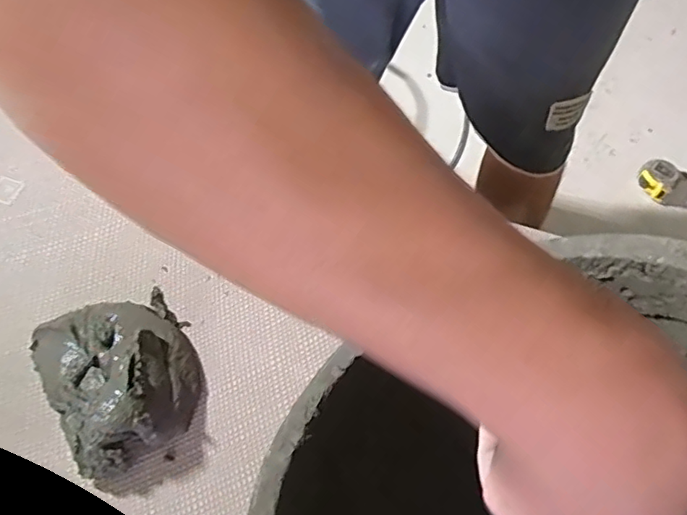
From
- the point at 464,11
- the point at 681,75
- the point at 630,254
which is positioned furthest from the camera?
the point at 681,75

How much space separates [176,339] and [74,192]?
26.5cm

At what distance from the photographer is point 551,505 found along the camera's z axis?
0.200 m

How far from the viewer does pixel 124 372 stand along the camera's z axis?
0.539 m

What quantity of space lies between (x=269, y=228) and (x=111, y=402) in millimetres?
431

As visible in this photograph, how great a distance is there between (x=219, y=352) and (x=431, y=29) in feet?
1.625

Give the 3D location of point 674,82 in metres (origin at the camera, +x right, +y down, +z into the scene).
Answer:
(0.732, -0.388, 1.235)

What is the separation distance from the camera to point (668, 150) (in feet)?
3.640

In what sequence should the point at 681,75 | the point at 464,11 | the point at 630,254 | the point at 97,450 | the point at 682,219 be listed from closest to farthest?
the point at 630,254
the point at 97,450
the point at 464,11
the point at 682,219
the point at 681,75

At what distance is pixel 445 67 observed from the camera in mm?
752

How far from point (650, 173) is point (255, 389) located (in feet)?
2.792

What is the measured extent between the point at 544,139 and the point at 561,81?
95 mm

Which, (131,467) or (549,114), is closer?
(131,467)

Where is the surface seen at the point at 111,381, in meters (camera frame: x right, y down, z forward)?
(-0.223, 0.119, 0.537)

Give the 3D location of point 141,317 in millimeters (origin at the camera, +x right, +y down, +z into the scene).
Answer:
(-214, 64, 590)

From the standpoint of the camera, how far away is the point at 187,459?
54.2 centimetres

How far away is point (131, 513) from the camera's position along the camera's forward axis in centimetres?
52.0

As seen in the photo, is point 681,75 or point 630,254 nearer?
point 630,254

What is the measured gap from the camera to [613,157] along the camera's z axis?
1.096m

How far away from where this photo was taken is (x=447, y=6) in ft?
1.934

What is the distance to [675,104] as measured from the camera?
120.2cm

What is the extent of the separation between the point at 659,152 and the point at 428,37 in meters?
0.625
